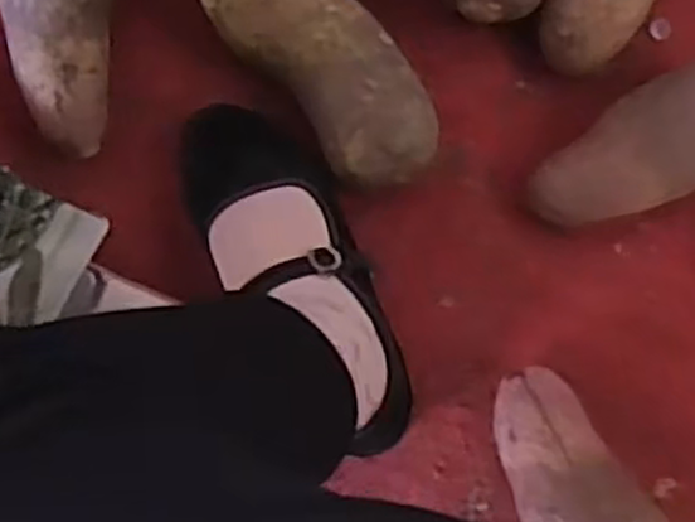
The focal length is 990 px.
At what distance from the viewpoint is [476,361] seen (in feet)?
2.152

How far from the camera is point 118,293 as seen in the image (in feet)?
1.939

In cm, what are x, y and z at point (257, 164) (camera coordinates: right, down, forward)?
(-6.2, -6.6, 67.3)

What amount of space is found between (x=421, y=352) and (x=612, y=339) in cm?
12.6

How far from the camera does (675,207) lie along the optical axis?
0.658 meters

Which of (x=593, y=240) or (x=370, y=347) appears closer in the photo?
(x=370, y=347)

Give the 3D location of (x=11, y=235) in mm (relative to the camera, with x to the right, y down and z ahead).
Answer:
(-152, -12, 444)

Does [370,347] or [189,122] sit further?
[189,122]

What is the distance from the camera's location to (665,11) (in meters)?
0.671

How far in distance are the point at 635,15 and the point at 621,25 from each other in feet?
0.037

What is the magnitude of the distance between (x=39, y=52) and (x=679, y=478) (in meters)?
0.488

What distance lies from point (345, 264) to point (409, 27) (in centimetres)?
18.9

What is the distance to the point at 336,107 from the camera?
0.600 metres

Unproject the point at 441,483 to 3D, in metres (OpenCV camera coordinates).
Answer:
(0.060, 0.142, 0.655)

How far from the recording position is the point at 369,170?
1.997ft

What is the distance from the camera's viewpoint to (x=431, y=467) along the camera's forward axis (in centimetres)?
65.5

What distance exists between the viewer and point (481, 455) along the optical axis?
652 mm

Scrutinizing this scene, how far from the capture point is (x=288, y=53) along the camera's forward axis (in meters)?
0.605

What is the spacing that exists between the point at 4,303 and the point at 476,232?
307 mm

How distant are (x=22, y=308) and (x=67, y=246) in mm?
40
